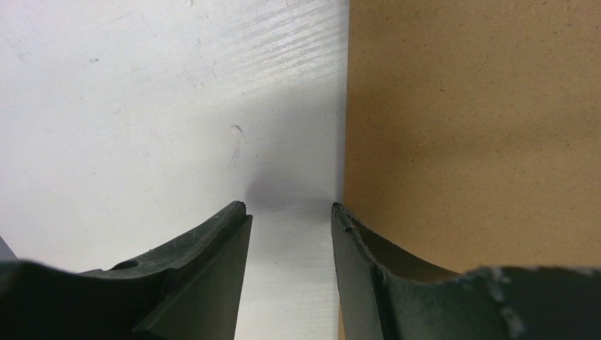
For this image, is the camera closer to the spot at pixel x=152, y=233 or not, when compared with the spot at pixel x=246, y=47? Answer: No
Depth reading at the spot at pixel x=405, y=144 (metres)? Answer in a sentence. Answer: The camera is separated from the spot at pixel x=405, y=144 by 0.129 meters.
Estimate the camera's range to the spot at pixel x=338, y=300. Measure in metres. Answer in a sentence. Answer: Seen from the camera, the spot at pixel x=338, y=300 lies at a depth of 0.173 meters.
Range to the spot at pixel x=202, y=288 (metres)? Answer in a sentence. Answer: The depth of the spot at pixel x=202, y=288 is 0.081 meters.
